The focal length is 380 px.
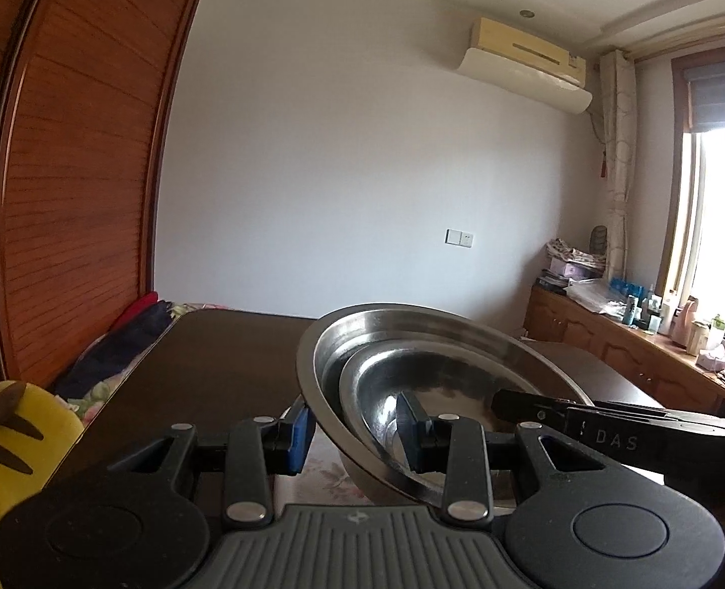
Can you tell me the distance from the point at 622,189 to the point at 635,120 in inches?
18.80

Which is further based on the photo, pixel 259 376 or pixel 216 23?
pixel 216 23

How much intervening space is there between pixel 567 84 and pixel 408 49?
3.210ft

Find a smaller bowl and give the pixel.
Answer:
[406,385]

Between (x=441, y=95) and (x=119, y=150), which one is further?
(x=441, y=95)

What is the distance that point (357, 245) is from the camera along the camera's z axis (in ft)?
7.042

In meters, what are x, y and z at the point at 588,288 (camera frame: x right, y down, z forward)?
(1.275, -0.048, 1.840)

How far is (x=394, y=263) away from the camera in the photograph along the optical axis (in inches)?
86.10

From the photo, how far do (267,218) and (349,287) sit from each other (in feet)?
2.065

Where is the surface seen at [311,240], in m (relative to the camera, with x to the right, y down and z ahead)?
(-0.292, -0.311, 2.118)

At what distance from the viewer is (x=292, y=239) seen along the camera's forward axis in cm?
210.7

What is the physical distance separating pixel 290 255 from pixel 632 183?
2127 mm

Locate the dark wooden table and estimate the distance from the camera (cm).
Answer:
(215,359), 38.8 cm

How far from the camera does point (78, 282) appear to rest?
0.729 metres

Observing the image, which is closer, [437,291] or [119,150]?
[119,150]

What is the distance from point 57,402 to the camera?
0.417 meters

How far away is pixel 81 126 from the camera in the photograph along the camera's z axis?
2.019 feet

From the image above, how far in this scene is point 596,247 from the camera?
2128 millimetres

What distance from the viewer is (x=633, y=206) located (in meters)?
1.766
